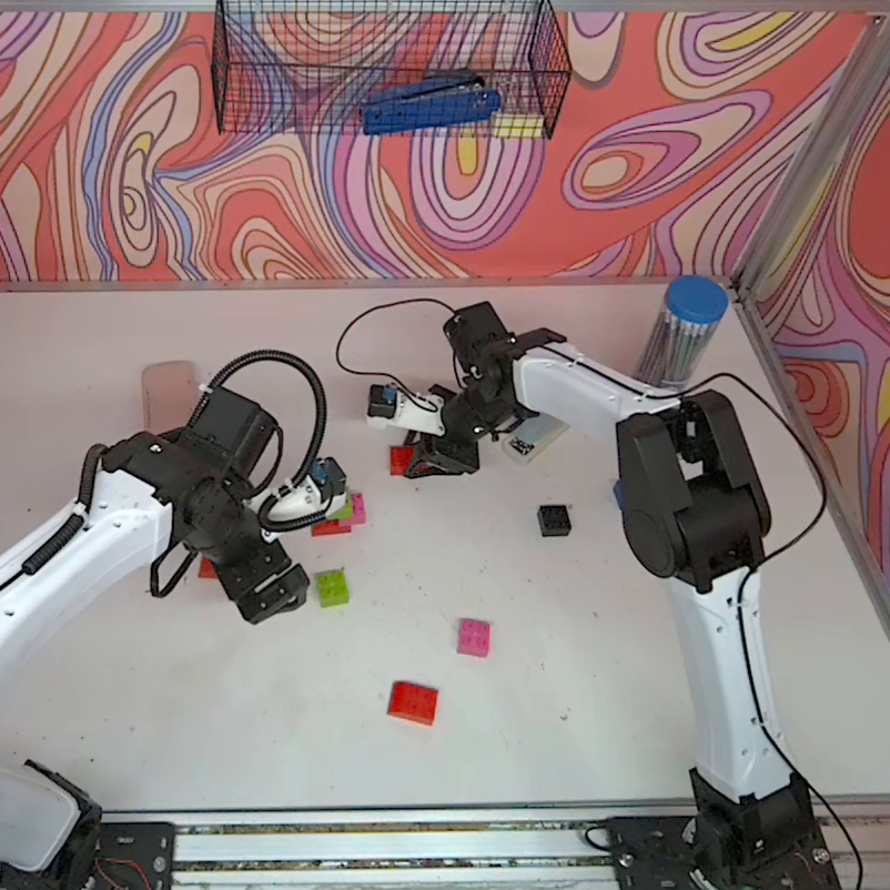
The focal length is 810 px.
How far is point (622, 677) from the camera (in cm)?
85.8
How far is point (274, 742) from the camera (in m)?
0.830
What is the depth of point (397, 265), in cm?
124.8
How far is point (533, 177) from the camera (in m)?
1.134
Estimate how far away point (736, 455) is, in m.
0.625
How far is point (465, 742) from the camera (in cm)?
82.2
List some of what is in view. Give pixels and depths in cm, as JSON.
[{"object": "red lego brick", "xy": [421, 704], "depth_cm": 83.1}, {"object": "magenta lego brick", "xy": [474, 637], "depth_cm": 87.3}]
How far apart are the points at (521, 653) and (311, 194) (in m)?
0.659
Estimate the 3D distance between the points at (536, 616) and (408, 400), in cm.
28.1
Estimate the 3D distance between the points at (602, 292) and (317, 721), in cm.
76.9
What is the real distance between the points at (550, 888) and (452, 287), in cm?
79.2
